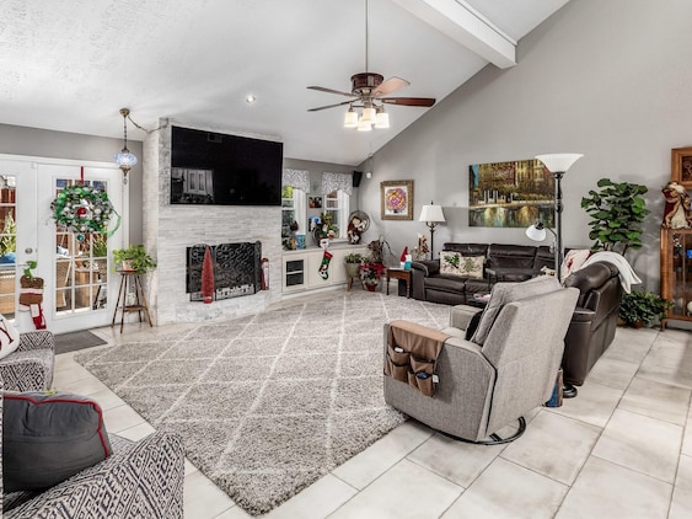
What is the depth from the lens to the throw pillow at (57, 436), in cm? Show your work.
Edges: (2, 442), (110, 442)
True size parallel to the image plane: about 30.4 cm
Apparent size = 110 - 2 = 108 px
Focal length: about 420 px
Depth = focal length * true size / apparent size = 420 * 30.4 / 108 = 118.2 cm
